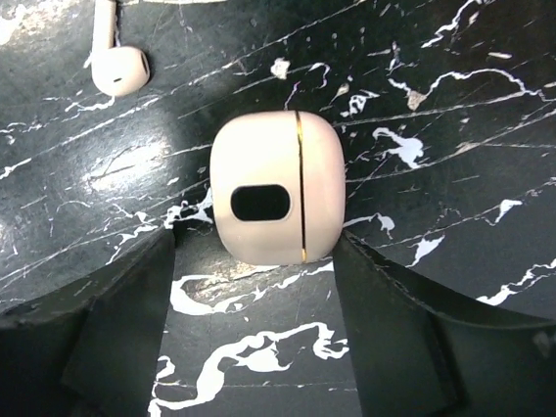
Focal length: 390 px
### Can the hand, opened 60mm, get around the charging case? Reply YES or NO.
YES.

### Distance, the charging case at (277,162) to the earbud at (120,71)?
The vector from the charging case at (277,162) to the earbud at (120,71) has a length of 58mm.

